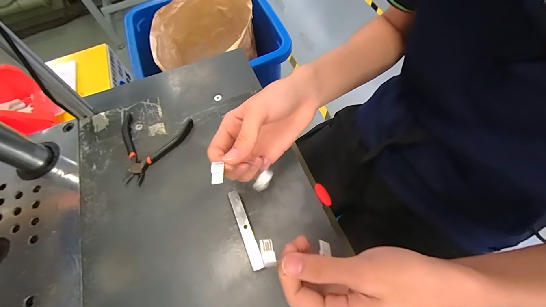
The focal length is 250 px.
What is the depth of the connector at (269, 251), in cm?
19.8
